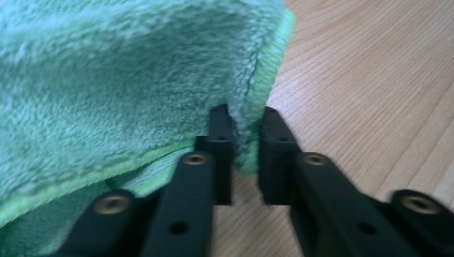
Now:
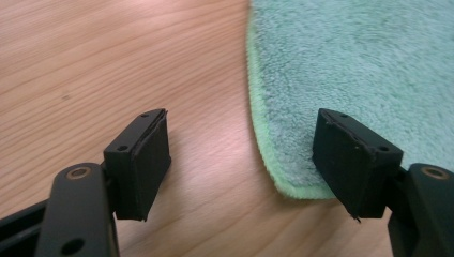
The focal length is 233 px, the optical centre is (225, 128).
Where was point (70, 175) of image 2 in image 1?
on the gripper
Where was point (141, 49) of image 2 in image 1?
out of view
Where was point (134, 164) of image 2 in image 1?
on the gripper
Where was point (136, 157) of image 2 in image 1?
on the gripper
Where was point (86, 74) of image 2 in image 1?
out of view
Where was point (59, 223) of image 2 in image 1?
on the gripper
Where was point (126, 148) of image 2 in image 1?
on the gripper
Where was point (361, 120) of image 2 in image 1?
out of view
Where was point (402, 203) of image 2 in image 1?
on the gripper
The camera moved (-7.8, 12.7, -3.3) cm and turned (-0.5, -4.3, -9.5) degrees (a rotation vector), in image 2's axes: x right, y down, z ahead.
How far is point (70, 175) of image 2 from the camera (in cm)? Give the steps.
Match in image 1: it moves with the camera, so can't triangulate
Depth by eye ≈ 6.5 cm
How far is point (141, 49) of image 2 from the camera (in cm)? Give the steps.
Match in image 1: out of view, so can't triangulate
Depth by eye ≈ 12.9 cm
